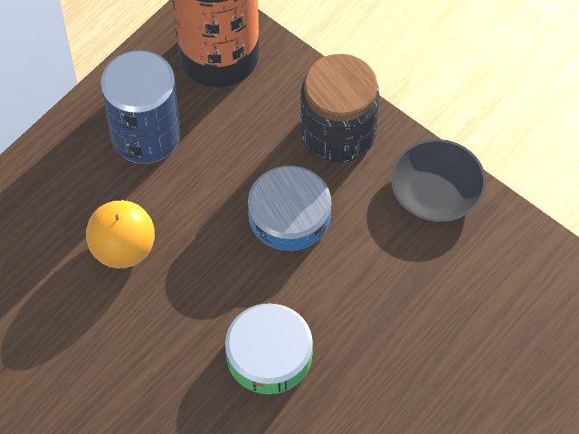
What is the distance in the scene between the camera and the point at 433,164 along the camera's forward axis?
5.551ft

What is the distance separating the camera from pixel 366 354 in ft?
5.230

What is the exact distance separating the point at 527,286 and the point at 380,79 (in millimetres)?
1118

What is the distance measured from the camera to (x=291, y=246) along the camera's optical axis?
1635 millimetres

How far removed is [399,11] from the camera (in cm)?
276.8

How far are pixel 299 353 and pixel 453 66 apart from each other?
1.250 m

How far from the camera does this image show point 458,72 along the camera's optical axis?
2709mm

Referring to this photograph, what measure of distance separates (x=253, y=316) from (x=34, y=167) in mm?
302

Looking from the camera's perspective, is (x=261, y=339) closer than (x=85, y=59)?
Yes

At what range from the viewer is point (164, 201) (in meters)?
1.676

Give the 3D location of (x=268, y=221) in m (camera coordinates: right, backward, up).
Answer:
(-0.021, -1.625, -0.005)

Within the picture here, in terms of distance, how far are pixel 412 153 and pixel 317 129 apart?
109mm

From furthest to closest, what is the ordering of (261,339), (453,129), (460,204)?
(453,129), (460,204), (261,339)

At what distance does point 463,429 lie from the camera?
5.109 feet

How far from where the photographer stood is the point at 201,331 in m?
1.606

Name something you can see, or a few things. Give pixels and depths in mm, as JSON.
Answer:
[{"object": "can", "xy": [269, 348], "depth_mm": 1559}, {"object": "jar", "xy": [339, 108], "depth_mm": 1616}]

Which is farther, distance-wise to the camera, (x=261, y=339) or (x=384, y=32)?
(x=384, y=32)

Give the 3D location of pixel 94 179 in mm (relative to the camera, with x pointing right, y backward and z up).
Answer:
(-204, -1688, 39)
